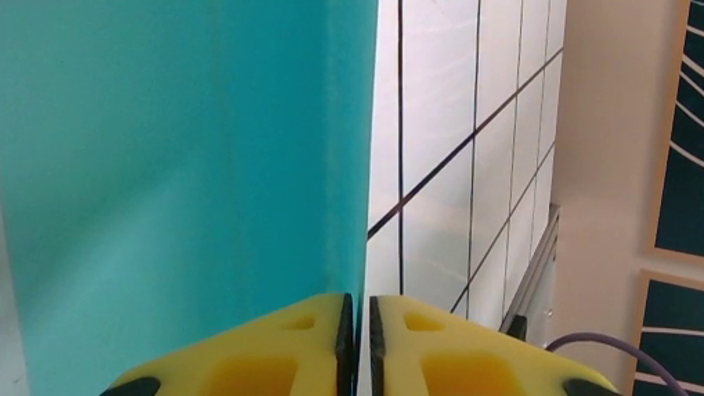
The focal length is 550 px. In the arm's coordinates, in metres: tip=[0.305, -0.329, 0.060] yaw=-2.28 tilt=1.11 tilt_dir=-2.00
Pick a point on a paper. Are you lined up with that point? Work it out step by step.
Paper: at (179, 103)
Where the gripper would land if lowered vertically: (155, 256)
Gap right in the picture ≈ 0.010 m
Gap up in the picture ≈ 0.032 m
Picture right, in the arm's axes = (cos(yaw), sin(yaw)) = (cos(-2.28), sin(-2.28)) = (-0.651, -0.759)
Picture up, in the arm's axes = (-sin(yaw), cos(yaw)) = (0.759, -0.651)
Move = gap right · picture right + gap up · picture up = 0.010 · (-0.651, -0.759) + 0.032 · (0.759, -0.651) = (0.018, -0.028) m
Goal = tip + move = (0.305, -0.329) + (0.018, -0.028) = (0.323, -0.357) m
Length of the move = √(0.018² + (-0.028)²) = 0.033 m
Lined up (within 0.02 m)? 0.033 ≥ 0.02, so no
